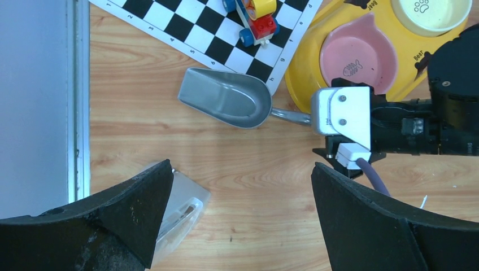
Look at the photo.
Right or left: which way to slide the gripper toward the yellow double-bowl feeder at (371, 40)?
Right

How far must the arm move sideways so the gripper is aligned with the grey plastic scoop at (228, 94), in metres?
Left by 0.024m

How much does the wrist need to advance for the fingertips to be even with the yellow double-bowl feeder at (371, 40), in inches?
11.7in

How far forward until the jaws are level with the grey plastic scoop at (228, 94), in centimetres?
21.9cm

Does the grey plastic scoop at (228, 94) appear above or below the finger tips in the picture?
Above

